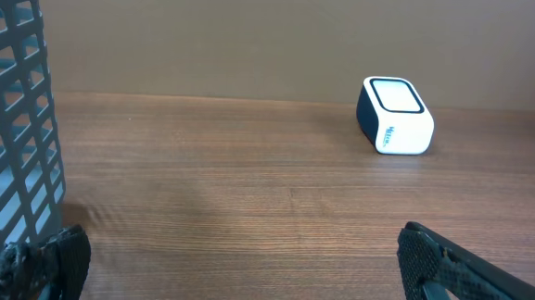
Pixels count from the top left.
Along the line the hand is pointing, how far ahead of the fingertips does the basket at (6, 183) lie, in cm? 10.0cm
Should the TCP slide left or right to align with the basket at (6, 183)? left
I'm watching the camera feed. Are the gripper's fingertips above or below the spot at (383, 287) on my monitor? above
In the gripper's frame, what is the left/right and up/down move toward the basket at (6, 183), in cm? 16.6cm to the left and 5.0cm down
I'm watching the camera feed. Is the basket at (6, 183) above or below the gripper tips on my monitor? above
